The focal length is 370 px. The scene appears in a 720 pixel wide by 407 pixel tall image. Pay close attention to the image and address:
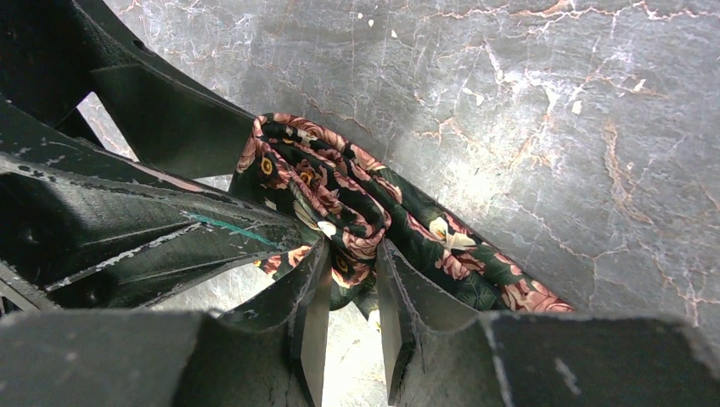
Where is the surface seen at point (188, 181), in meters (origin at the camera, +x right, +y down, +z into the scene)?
(-0.056, -0.008, 0.120)

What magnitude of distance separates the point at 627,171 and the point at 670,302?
3.9 cm

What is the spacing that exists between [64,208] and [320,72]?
0.117 m

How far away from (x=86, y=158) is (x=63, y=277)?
41 millimetres

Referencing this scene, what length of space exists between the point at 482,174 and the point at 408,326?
8.3 cm

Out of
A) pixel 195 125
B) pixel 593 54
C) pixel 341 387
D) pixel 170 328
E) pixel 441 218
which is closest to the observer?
pixel 170 328

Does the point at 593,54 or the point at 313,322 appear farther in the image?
the point at 593,54

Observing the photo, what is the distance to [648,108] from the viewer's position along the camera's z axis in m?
0.103

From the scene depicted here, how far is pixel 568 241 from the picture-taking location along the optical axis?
119 millimetres

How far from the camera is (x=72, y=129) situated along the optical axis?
0.148 metres

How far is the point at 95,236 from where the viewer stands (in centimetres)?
12.0

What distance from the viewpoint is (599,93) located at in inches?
4.34

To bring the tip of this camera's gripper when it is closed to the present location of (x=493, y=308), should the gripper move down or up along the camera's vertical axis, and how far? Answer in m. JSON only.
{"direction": "down", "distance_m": 0.020}

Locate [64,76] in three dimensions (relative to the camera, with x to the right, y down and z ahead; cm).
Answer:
(-11.3, -4.9, 14.0)

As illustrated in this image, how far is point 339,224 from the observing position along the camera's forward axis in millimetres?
134

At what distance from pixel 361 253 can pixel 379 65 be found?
0.263 feet

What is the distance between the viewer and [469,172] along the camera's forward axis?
0.447ft

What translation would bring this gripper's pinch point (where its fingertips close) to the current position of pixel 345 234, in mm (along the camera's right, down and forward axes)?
(-3, -6, -16)

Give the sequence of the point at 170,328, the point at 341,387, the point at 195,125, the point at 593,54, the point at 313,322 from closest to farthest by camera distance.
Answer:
1. the point at 170,328
2. the point at 313,322
3. the point at 593,54
4. the point at 195,125
5. the point at 341,387

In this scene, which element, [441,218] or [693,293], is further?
[441,218]

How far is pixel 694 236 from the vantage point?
100mm

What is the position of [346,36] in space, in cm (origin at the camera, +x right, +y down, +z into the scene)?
(-0.5, -7.6, 16.5)

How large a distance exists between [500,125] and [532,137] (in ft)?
0.039

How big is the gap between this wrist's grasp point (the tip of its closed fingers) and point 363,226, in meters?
0.014

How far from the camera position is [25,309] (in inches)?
4.45

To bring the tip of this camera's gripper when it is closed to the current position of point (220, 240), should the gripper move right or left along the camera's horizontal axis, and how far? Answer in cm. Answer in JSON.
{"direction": "left", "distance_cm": 4.7}
